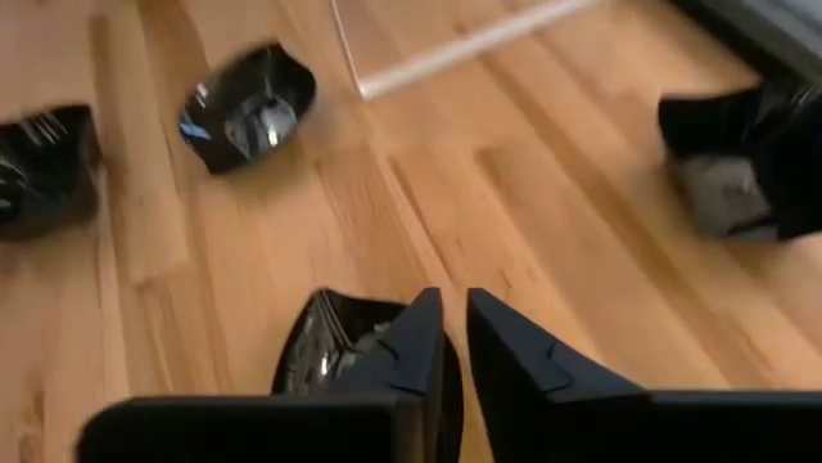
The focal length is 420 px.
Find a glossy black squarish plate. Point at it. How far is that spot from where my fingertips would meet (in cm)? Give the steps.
Where the fingertips would meet: at (460, 303), depth ≈ 10.9 cm
Glossy black squarish plate: at (249, 103), depth ≈ 27.2 cm
Ahead = object depth − fingertip depth = 27.2 − 10.9 = 16.3 cm
Right of the fingertips ≈ -12.1 cm
Down from the fingertips ≈ -10.2 cm
Distance = √(ahead² + right² + down²) = √(16.3² + (-12.1)² + (-10.2)²) = 22.7 cm
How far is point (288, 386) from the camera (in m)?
0.20
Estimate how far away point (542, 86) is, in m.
0.27
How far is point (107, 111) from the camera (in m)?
0.30
